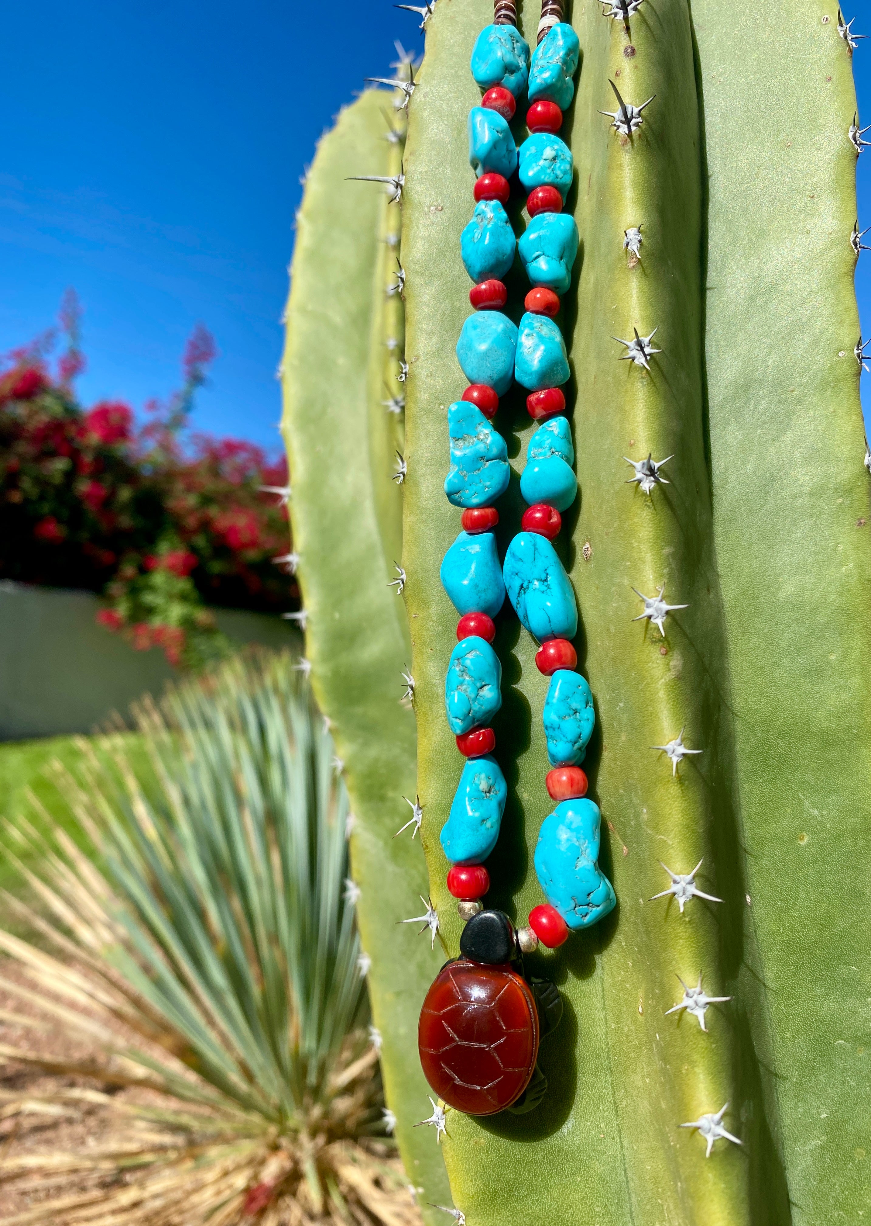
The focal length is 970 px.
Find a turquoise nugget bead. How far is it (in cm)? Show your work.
Pixel: (574, 863)
Endpoints: (564, 801), (583, 927)
Apparent size = sqrt((583 - 564)^2 + (927 - 801)^2) = 127 px
Real size ≈ 2.9 cm
Depth = focal length * real size / apparent size = 970 * 2.9 / 127 = 22.1 cm
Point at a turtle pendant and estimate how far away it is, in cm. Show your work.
Pixel: (486, 1024)
Endpoints: (481, 1115), (491, 911)
Apparent size = sqrt((491 - 481)^2 + (1115 - 911)^2) = 204 px
Real size ≈ 4.7 cm
Depth = focal length * real size / apparent size = 970 * 4.7 / 204 = 22.3 cm
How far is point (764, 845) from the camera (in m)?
0.23
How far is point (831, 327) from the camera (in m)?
0.24
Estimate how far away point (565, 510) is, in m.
0.25
